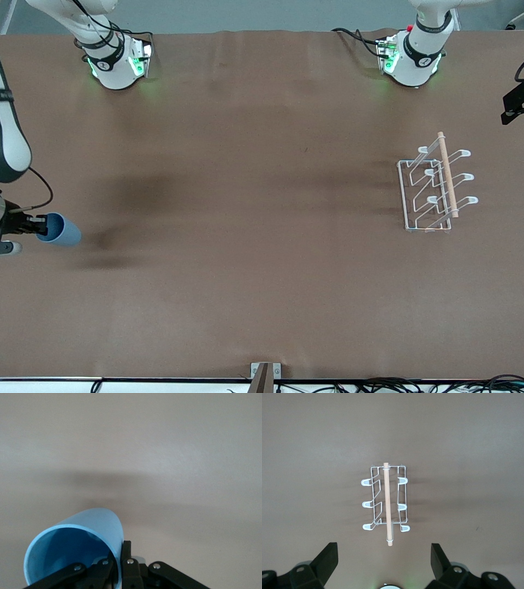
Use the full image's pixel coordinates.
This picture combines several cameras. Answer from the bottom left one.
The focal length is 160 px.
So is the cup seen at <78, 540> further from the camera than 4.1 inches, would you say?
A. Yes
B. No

A.

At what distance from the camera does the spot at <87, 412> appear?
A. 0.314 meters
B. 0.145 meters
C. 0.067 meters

A.

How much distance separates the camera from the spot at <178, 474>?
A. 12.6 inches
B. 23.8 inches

A.

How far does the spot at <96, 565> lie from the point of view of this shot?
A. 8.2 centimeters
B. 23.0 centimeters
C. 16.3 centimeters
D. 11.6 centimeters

D.

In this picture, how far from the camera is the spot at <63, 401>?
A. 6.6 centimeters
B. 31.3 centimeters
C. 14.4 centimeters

B.

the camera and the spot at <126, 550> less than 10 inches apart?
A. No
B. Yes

B.

